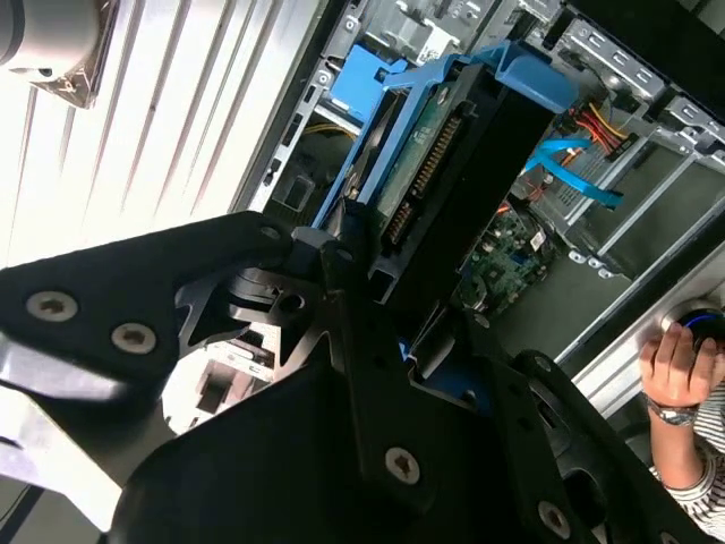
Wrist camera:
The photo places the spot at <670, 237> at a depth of 40.7 cm.
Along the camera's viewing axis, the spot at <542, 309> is 52.2 cm out.
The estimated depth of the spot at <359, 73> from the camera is 30.8 cm.
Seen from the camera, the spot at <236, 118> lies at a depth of 49.4 cm.
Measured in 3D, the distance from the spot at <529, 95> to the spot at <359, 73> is 23.3 cm.
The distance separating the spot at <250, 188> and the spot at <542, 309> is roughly 35.9 cm.
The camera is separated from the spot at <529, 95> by 10.0 cm.
